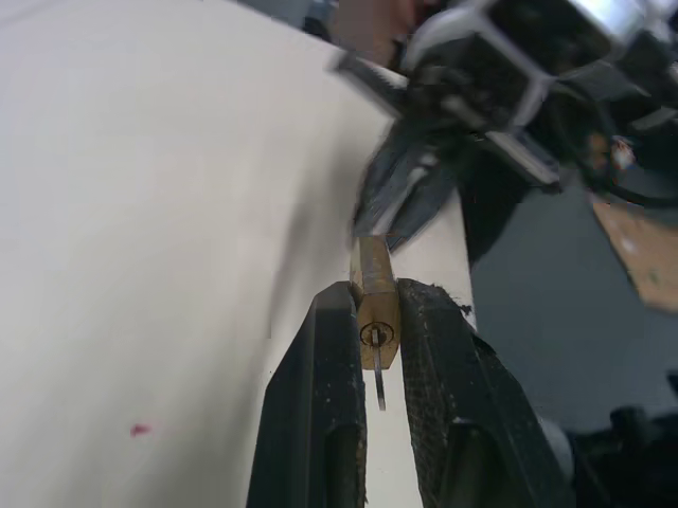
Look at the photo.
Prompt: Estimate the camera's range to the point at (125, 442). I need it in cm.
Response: 15.1 centimetres

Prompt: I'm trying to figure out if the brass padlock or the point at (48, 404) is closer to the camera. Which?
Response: the brass padlock

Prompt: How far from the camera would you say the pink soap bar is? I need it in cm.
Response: not in this picture

